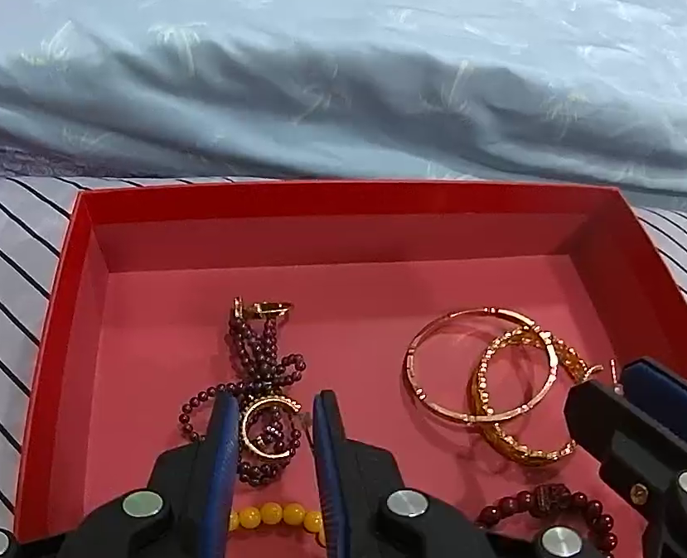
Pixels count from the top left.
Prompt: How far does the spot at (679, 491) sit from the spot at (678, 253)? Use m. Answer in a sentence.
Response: Measured point to point, the spot at (678, 253) and the spot at (679, 491) are 0.243 meters apart.

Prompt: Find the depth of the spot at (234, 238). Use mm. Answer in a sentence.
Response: The spot at (234, 238) lies at roughly 203 millimeters from the camera.

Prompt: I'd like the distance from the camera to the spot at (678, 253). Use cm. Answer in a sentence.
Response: The spot at (678, 253) lies at roughly 26.9 centimeters from the camera.

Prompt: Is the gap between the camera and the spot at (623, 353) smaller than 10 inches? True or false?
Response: True

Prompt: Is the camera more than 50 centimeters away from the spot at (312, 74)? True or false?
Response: False

